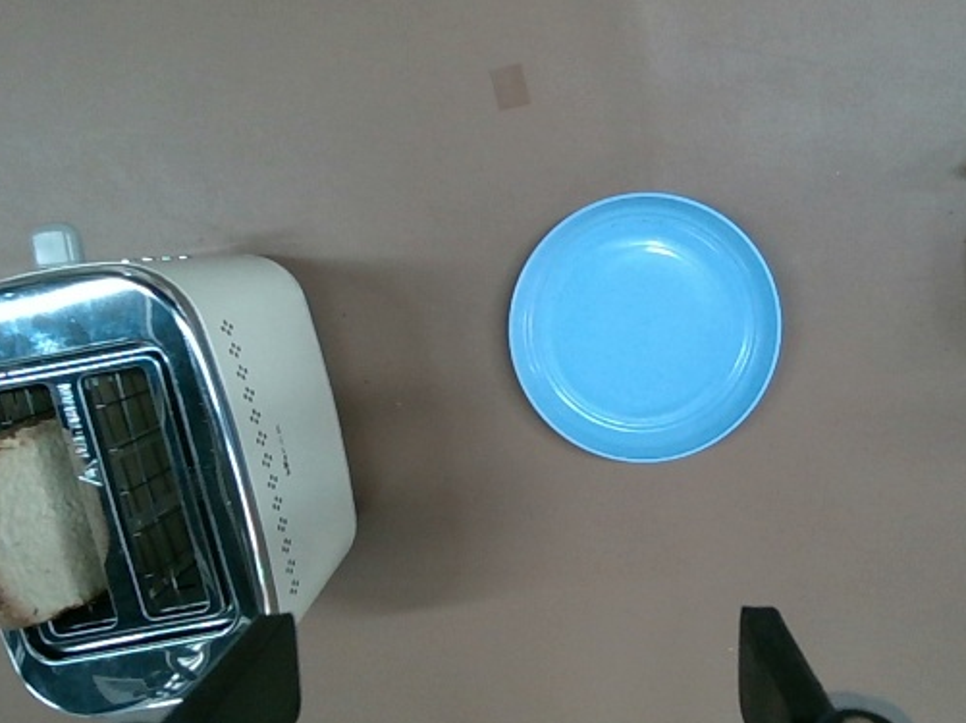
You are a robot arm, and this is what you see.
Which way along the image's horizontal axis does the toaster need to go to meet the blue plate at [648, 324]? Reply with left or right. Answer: right
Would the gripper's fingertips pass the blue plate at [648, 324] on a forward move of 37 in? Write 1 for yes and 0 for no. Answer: 1
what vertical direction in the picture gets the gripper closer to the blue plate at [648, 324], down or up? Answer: up
